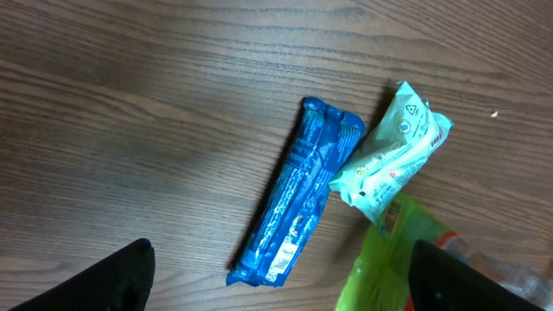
Q1. Determine the physical width of the green packet seen at (x=394, y=151).
A1. 0.06 m

Q2. Determine the length of the green packet seen at (x=394, y=151).
A2. 0.12 m

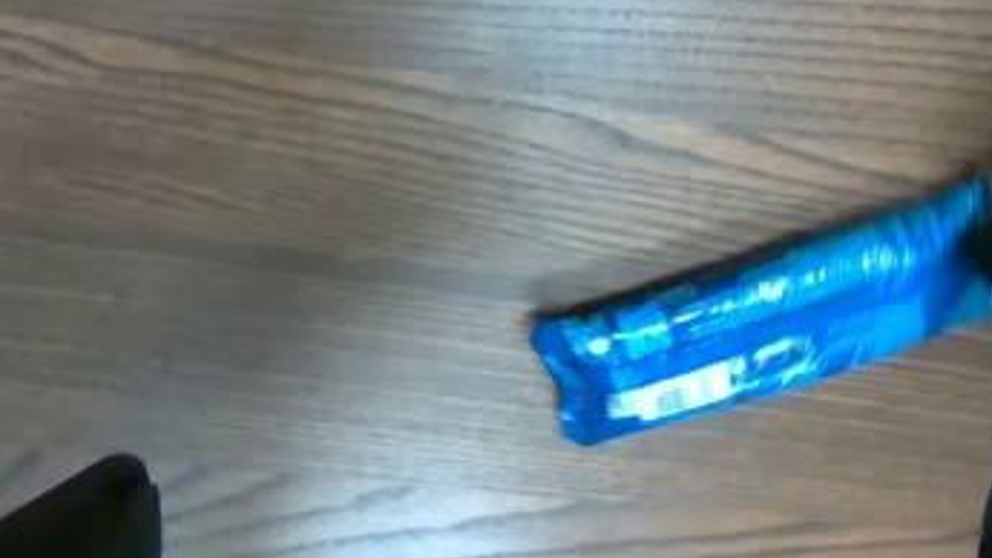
Q3. Determine the physical width of the long blue packet seen at (x=766, y=323).
A3. 0.06 m

Q4. Determine the length of the long blue packet seen at (x=766, y=323).
A4. 0.17 m

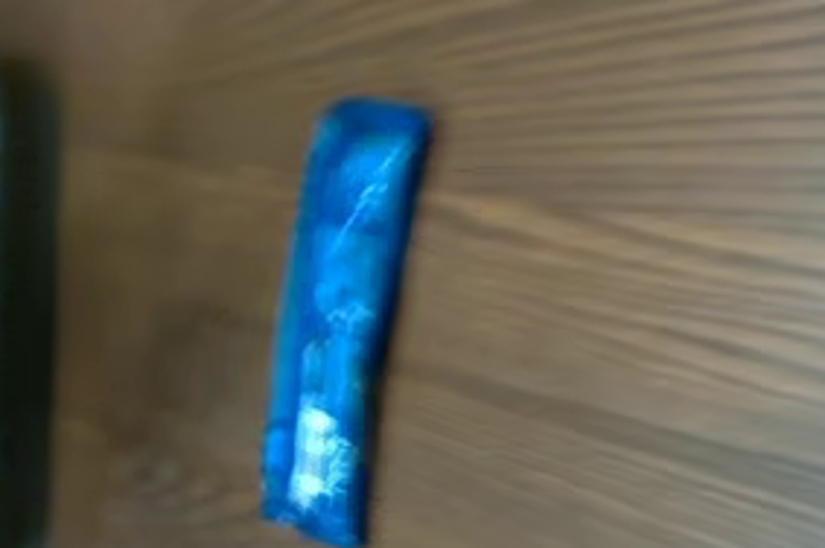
Q5. Determine the length of the blue packet seen at (x=374, y=135).
A5. 0.19 m

